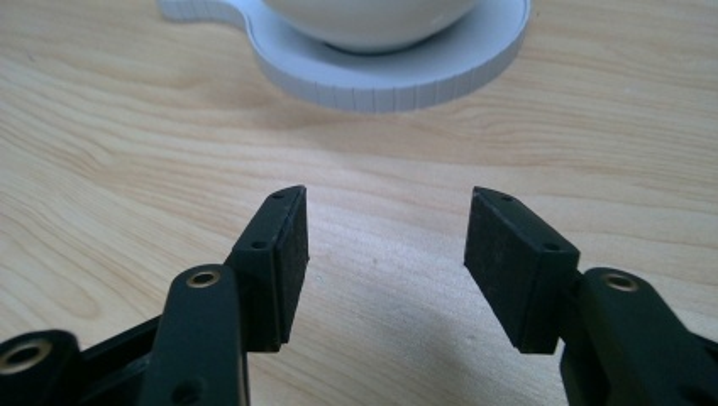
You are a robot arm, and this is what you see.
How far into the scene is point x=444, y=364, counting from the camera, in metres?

around 0.122 m

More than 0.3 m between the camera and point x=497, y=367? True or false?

false

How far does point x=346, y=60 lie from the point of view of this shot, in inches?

around 7.6 in

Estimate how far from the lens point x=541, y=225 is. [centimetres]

around 8.1 cm

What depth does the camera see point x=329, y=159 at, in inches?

around 6.9 in

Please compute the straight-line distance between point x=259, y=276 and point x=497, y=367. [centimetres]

around 8.9 cm

